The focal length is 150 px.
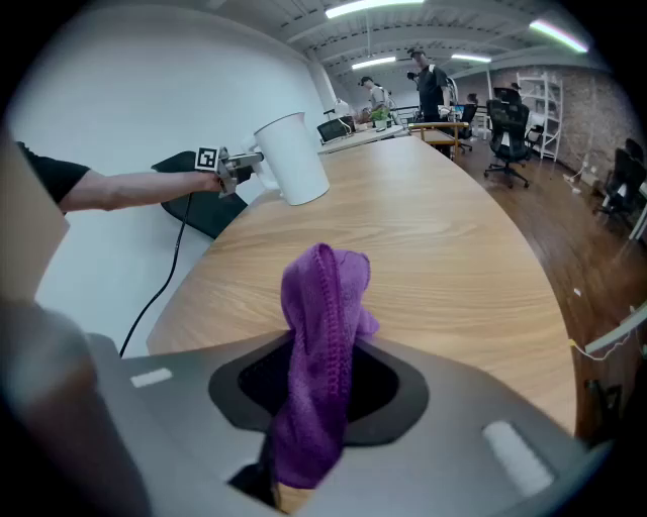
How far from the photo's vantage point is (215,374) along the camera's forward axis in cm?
4.6

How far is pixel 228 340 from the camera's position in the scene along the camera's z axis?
16.4 centimetres

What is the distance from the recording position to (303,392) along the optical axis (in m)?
0.08

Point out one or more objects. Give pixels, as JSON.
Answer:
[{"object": "kettle", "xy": [294, 158]}, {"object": "cloth", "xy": [325, 343]}]
